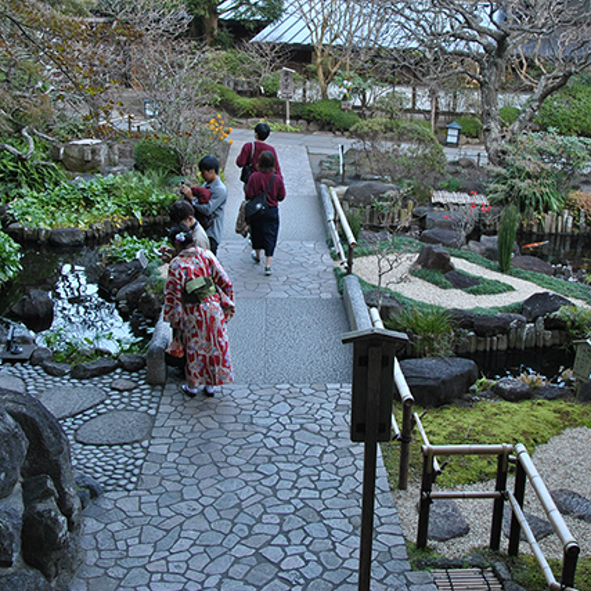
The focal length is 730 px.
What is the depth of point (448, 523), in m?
5.004
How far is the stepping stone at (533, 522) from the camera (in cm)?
509.8
